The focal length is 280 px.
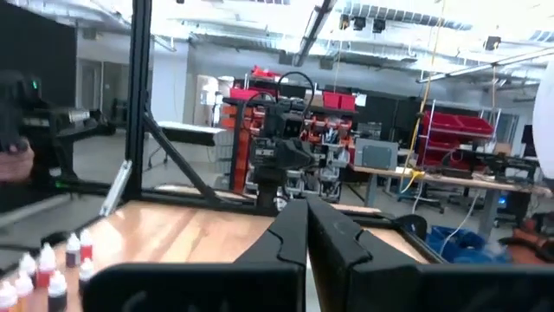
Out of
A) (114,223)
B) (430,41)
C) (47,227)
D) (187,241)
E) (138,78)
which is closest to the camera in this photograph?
(187,241)

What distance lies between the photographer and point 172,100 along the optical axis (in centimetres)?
504.8

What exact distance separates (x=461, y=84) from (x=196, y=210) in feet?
18.34

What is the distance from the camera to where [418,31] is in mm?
4537

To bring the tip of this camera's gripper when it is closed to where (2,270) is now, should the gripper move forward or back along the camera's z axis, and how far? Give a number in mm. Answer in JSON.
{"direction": "forward", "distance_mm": 294}

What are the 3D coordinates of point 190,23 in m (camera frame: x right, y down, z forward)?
(-1.519, -2.327, 4.828)

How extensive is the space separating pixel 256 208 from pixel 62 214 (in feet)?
8.44

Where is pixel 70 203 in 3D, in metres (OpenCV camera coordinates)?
(-2.057, 0.444, 2.744)

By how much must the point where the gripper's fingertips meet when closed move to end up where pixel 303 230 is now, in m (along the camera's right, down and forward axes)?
(-0.004, 0.001, -0.034)

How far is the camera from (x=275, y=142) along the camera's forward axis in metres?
0.58

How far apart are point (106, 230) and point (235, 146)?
2.14 metres

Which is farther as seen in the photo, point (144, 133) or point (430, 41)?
point (430, 41)

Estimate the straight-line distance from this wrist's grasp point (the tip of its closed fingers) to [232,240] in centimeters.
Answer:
51.7

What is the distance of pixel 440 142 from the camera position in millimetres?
4068

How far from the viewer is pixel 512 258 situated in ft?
7.56

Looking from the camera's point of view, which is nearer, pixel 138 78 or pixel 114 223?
pixel 114 223

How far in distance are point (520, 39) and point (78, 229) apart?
19.227ft

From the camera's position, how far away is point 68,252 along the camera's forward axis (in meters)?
0.43

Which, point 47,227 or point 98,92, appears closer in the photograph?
point 47,227

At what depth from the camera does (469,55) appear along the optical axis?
458.4 cm

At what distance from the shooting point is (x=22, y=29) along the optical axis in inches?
87.09

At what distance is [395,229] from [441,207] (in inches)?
139.01

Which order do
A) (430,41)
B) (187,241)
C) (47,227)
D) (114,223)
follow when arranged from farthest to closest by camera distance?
(430,41), (47,227), (114,223), (187,241)

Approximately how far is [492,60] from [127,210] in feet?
18.87

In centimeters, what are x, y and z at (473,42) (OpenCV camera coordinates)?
(313.9, -185.9, 447.5)

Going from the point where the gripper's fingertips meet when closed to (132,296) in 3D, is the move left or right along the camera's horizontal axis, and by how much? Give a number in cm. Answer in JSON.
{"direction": "left", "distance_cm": 3.0}

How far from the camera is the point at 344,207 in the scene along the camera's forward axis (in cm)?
88.7
